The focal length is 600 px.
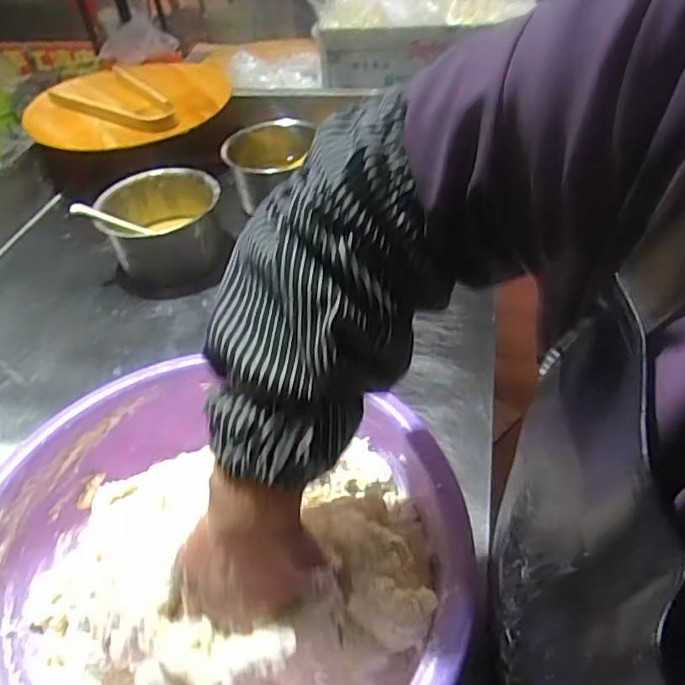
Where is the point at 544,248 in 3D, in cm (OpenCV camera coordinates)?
(9.5, -4.4, 28.2)

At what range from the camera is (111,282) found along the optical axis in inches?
34.28

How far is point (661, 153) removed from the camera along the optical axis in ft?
0.703

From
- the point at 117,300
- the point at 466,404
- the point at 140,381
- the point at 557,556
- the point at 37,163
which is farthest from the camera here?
the point at 37,163

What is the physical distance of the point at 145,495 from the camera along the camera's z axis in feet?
1.518

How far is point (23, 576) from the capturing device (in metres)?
0.475

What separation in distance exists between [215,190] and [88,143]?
296mm

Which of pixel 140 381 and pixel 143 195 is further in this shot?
pixel 143 195

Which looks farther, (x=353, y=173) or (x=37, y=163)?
(x=37, y=163)

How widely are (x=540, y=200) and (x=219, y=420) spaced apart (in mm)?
197

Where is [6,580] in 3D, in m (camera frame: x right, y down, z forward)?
(-0.257, 0.182, 0.459)

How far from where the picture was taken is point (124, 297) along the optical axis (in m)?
0.841

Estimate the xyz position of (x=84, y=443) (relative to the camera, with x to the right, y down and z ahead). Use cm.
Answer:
(-22.5, 8.8, 52.4)

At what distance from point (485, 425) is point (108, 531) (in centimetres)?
37.9

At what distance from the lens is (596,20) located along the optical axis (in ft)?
0.724

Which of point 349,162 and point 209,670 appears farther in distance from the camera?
point 209,670

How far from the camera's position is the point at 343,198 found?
0.302 meters

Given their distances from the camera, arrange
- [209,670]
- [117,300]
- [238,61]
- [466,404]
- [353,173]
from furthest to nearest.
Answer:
[238,61], [117,300], [466,404], [209,670], [353,173]

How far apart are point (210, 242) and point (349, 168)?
1.877 feet

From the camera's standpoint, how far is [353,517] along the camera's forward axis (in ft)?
1.388

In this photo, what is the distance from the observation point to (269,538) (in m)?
0.333

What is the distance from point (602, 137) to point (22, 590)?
1.650ft

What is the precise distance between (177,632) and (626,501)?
0.284m
